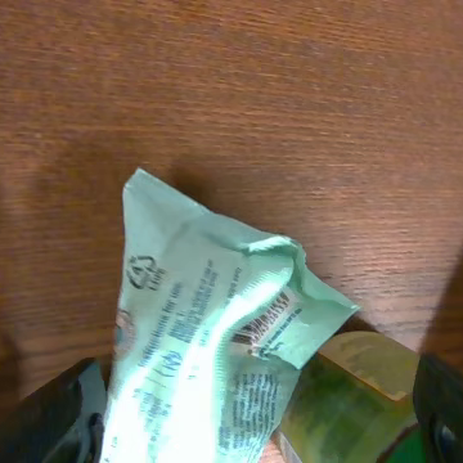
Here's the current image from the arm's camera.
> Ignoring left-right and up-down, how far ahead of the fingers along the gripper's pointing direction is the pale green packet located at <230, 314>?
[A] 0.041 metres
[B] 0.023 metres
[B] 0.023 metres
